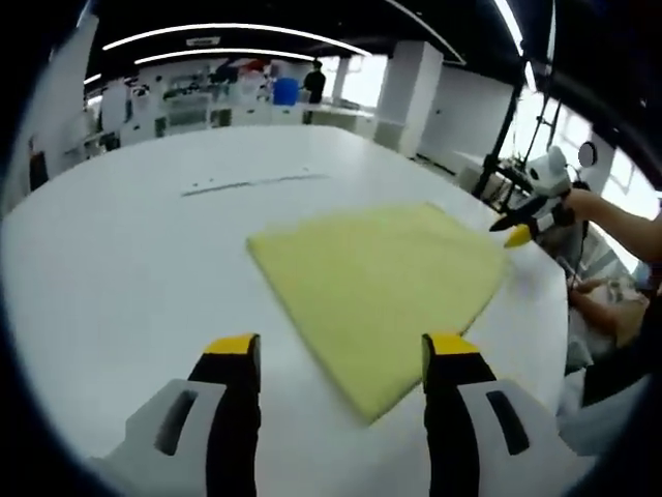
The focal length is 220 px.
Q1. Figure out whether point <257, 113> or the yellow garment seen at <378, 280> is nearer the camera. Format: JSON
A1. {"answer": "yellow garment seen at <378, 280>"}

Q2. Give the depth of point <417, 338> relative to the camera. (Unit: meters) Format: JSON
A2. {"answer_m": 0.179}

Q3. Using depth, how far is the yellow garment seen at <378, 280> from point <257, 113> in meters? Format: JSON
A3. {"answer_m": 2.259}

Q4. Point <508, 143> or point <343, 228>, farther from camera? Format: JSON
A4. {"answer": "point <508, 143>"}

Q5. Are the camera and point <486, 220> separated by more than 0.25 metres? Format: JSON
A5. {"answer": true}

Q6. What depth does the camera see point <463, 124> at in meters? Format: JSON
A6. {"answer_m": 3.667}

